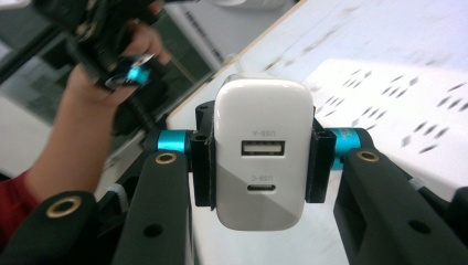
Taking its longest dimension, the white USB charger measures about 5.8 centimeters.
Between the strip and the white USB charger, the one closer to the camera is the white USB charger.
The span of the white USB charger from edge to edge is 3.3 centimeters.
